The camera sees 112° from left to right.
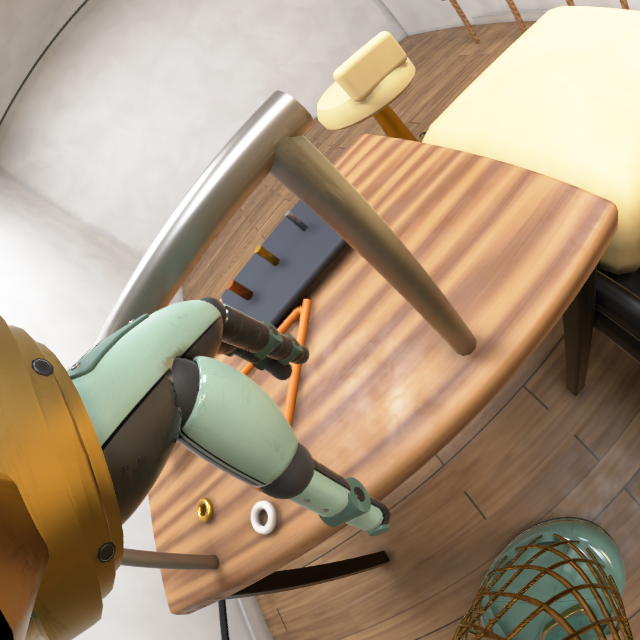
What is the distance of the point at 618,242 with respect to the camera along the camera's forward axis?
1.067 feet

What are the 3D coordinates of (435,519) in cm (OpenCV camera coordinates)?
(37.8, 65.4, 88.8)

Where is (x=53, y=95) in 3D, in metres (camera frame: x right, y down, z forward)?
(-2.686, -2.263, 1.942)

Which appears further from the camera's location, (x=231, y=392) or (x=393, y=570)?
(x=393, y=570)

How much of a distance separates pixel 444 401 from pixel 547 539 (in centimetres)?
61.3

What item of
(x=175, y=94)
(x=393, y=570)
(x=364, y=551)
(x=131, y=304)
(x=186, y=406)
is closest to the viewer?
(x=186, y=406)

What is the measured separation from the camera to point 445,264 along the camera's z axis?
14.55 inches

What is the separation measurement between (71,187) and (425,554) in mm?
4080

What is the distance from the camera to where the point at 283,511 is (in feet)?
1.198

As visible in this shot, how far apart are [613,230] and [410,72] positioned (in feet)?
4.305

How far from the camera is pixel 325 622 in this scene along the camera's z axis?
89.6cm

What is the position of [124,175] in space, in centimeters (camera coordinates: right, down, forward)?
(-206.4, -152.6, 279.2)

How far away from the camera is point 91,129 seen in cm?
235.8

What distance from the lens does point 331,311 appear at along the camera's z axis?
0.470 metres

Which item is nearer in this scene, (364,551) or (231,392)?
(231,392)

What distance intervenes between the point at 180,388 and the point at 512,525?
1069 millimetres

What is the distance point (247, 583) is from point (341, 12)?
4.543 m

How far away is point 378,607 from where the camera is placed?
826mm

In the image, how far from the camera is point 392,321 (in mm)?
389

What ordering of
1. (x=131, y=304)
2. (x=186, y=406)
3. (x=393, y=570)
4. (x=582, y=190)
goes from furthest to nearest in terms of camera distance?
1. (x=393, y=570)
2. (x=582, y=190)
3. (x=131, y=304)
4. (x=186, y=406)

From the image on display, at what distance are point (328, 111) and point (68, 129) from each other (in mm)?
2945

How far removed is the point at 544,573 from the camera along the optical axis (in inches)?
12.47

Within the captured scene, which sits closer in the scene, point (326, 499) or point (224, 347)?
point (326, 499)
